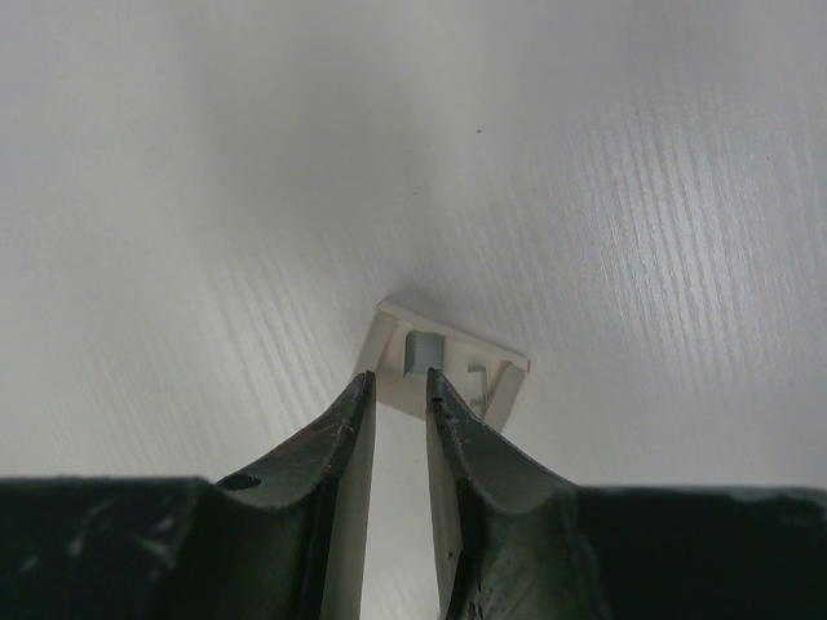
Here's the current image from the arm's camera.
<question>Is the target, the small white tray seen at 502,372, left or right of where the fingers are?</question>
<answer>right</answer>
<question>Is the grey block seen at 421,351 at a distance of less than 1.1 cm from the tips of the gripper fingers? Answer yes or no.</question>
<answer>no</answer>
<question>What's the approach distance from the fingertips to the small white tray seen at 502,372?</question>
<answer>1.3 cm</answer>
